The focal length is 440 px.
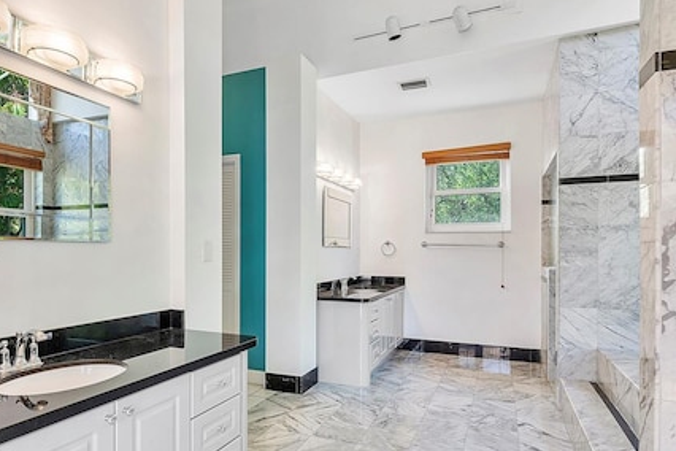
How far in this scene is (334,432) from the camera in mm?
2955

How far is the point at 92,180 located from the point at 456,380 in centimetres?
369

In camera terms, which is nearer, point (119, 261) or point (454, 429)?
point (119, 261)

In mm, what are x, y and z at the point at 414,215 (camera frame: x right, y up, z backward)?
(911, 107, -5524)

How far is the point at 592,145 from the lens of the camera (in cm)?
362

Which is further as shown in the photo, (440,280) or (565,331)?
(440,280)

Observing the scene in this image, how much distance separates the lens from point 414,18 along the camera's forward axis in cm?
345

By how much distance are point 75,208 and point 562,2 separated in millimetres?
3266

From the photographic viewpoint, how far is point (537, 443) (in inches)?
115

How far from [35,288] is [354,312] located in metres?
2.77

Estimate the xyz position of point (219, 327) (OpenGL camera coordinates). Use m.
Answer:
(-0.70, -0.61, -2.49)

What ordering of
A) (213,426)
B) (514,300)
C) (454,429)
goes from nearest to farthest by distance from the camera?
1. (213,426)
2. (454,429)
3. (514,300)

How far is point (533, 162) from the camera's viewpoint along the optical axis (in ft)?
16.8

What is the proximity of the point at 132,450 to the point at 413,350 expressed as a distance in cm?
450

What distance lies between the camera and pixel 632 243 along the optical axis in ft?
11.6

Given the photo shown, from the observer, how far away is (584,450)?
256 centimetres

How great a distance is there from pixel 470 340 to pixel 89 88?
4694 mm

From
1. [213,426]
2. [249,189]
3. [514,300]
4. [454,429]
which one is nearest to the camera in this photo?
[213,426]

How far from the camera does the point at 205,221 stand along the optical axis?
7.94 ft

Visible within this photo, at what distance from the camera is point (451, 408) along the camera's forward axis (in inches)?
138

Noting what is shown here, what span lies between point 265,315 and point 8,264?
250 centimetres

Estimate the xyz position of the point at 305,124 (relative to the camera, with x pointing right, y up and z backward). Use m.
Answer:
(-0.30, 0.86, -3.85)

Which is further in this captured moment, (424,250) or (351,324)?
(424,250)
